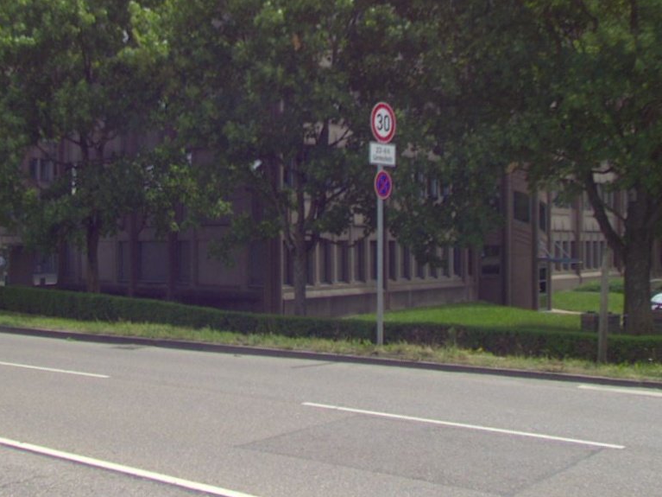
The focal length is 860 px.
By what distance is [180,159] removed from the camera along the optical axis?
25088 millimetres

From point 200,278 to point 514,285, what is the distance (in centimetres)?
1731

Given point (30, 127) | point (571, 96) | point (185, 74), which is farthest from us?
point (30, 127)

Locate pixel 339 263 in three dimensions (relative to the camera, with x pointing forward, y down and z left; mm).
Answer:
(35393, 558, -266)

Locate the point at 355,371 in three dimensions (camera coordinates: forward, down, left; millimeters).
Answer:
(11928, 1612, -300)

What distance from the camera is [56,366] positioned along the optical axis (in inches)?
468

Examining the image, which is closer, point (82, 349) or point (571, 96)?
point (82, 349)

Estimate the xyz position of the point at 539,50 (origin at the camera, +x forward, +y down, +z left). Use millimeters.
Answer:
(20094, -4277, -4537)

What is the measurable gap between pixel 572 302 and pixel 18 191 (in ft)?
109

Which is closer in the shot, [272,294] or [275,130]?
[275,130]

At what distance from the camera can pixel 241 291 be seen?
1277 inches

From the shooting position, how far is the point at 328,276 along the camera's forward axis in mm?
34647

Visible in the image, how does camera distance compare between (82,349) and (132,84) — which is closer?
(82,349)

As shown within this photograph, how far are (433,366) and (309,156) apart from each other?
9978 mm

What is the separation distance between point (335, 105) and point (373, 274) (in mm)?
19535

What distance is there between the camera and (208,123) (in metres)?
19.6

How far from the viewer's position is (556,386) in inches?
425

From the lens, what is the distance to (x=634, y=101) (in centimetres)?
1926

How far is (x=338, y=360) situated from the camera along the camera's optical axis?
12720 mm

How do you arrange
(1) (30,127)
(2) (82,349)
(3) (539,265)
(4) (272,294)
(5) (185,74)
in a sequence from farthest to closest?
(3) (539,265)
(4) (272,294)
(1) (30,127)
(5) (185,74)
(2) (82,349)

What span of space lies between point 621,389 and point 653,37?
883 cm

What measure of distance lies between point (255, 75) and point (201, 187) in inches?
140

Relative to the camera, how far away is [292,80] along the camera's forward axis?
18404 mm
